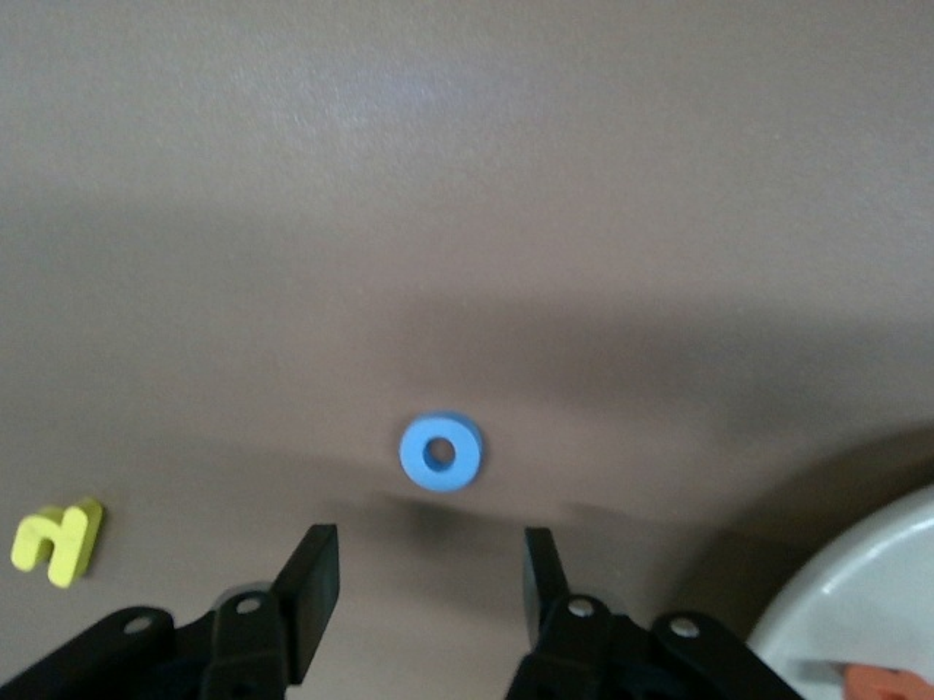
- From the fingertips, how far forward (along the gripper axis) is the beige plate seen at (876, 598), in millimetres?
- Roughly 6 mm.
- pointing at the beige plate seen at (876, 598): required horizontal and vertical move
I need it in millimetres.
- The offset is 136 mm to the right and 17 mm down.
